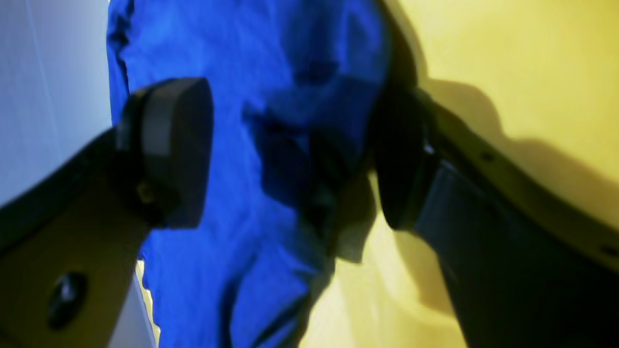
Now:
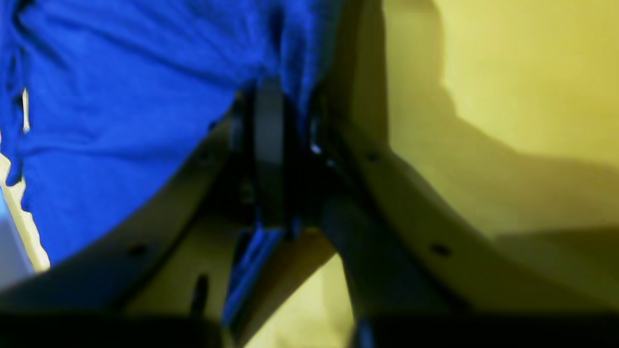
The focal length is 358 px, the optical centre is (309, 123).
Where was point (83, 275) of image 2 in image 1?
on the gripper
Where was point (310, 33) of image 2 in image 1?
moved
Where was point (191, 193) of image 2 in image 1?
on the gripper
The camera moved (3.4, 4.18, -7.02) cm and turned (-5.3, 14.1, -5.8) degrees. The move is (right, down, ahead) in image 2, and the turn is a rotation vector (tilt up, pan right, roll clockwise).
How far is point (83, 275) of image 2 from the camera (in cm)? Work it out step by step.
Match in image 1: it moves with the camera, so can't triangulate
Depth ≈ 5.3 cm
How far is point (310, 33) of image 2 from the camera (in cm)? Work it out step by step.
Match in image 1: it moved, so can't triangulate
Depth ≈ 10.5 cm
